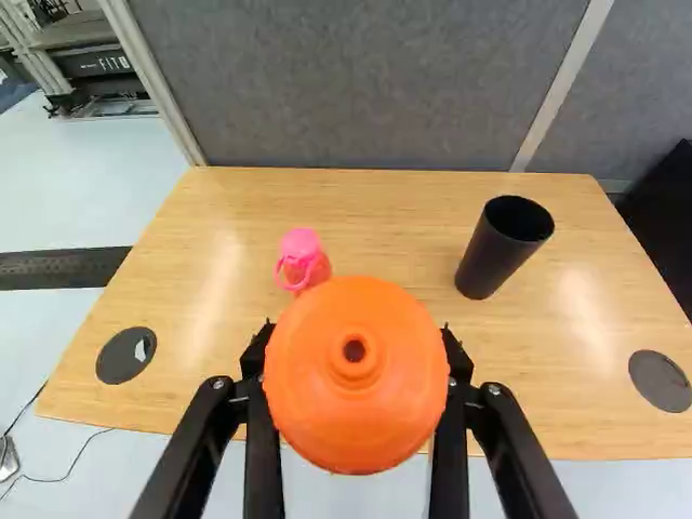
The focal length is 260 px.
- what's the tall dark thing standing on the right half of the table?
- it looks like a tall black cup or tumbler.
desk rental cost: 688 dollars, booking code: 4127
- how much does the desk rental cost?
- the desk rental costs 688 dollars.
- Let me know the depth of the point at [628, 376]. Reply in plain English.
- From the lens, the point at [628, 376] is about 37.7 cm away.
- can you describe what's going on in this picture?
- a black gripper is holding a round orange object with a hole in its middle above a light wooden table. a small pink-topped container and a dark cup are on the table, with grey partition panels behind it.
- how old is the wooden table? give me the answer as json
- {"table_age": null, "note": "can't tell the table's age from a photo"}
